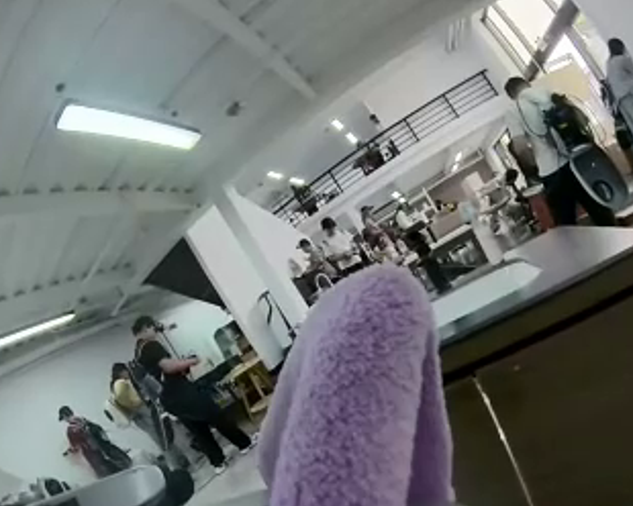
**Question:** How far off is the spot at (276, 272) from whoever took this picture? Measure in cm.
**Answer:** 358.8 centimetres.

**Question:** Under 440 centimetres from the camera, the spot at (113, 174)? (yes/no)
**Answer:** Yes.

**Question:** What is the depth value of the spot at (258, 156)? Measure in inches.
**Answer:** 139.7 inches.

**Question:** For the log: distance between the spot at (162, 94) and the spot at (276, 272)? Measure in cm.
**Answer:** 210.7 centimetres.

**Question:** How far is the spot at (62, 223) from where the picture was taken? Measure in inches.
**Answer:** 105.2 inches.

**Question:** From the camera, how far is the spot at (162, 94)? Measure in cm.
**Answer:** 230.7 centimetres.

